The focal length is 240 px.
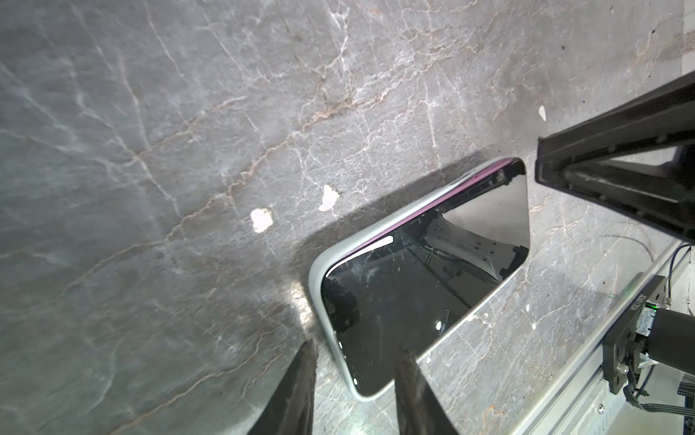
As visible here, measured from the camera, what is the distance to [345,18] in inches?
4.25

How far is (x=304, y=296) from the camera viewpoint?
10.7 centimetres

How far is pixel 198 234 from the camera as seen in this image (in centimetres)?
8.6

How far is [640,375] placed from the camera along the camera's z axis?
0.306 m

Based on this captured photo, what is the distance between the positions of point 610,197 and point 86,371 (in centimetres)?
22.7

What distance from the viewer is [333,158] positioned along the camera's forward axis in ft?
0.359

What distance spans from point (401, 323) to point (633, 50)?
1.306ft

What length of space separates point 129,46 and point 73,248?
2.33 inches

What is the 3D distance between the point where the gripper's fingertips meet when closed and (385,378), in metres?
0.037

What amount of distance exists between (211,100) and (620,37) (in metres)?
0.395

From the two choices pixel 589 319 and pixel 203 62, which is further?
pixel 589 319

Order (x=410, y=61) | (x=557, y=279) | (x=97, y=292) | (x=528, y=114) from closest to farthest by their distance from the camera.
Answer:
(x=97, y=292) → (x=410, y=61) → (x=528, y=114) → (x=557, y=279)

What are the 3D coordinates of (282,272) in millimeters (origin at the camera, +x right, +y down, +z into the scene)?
(-30, 23, 102)

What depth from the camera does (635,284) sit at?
331 millimetres

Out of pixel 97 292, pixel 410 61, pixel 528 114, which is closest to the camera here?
pixel 97 292

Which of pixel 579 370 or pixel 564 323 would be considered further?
pixel 579 370

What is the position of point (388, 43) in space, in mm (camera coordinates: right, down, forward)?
(16, -78, 119)

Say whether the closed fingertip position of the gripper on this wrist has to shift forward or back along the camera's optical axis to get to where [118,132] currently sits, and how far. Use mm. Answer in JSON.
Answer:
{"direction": "back", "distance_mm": 19}

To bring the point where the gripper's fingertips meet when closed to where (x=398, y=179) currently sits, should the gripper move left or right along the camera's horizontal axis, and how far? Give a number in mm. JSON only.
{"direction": "right", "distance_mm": 23}

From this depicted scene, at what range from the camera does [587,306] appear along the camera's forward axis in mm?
257

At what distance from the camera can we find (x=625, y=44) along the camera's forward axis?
0.263 meters

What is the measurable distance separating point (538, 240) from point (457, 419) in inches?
5.56

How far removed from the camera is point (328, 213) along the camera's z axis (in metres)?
0.110

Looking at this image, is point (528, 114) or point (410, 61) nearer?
point (410, 61)

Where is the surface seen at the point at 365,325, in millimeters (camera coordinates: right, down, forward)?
(5, 47, 110)

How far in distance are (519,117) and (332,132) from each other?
0.490ft

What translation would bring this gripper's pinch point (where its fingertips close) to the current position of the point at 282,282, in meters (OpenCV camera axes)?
(-0.030, -0.024, 0.008)
